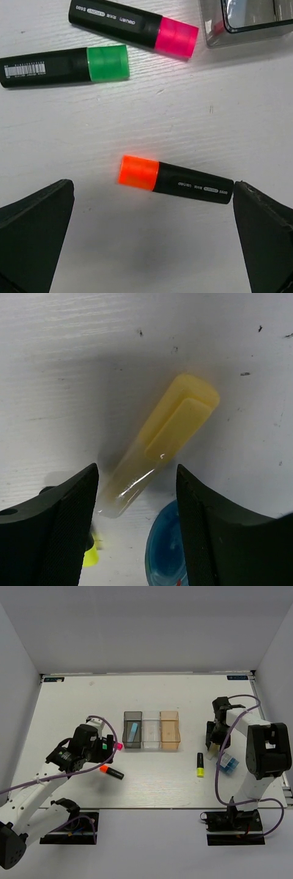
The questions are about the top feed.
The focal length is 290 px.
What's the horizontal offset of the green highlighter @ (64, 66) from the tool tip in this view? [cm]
left: 7.3
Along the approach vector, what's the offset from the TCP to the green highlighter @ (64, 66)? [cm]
11.8
